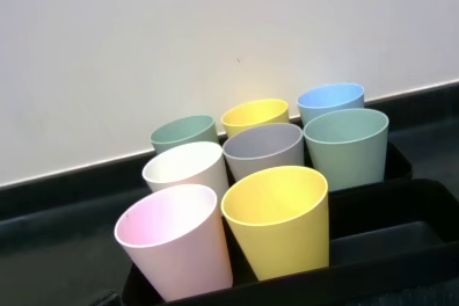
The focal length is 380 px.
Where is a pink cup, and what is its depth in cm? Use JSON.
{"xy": [176, 238], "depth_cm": 24.5}
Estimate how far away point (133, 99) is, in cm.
48.8
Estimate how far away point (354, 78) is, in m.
0.492
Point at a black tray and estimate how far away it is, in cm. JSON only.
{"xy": [406, 227], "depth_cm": 34.3}
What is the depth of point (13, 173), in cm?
52.9
